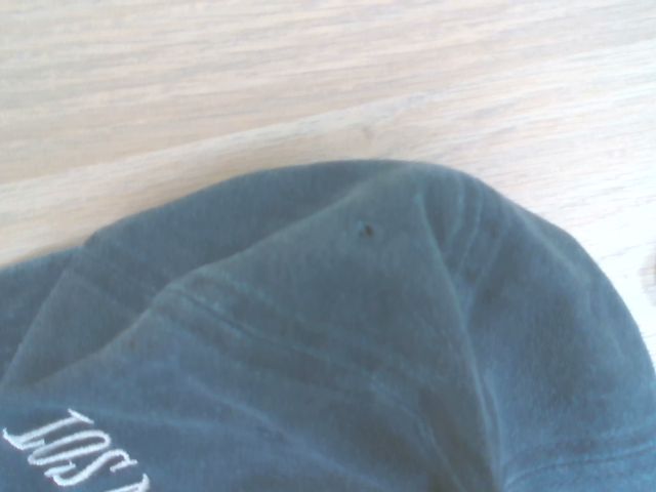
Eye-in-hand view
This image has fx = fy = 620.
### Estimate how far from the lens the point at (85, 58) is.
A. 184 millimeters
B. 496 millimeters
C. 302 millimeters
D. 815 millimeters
A. 184 millimeters

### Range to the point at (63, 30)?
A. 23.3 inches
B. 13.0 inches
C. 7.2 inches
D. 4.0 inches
C. 7.2 inches

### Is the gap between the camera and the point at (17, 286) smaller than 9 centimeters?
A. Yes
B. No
B. No

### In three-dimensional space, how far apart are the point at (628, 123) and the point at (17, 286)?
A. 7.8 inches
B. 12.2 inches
A. 7.8 inches

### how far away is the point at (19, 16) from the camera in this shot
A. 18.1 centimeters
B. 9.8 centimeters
A. 18.1 centimeters

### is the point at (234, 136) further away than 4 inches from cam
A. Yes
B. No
A. Yes

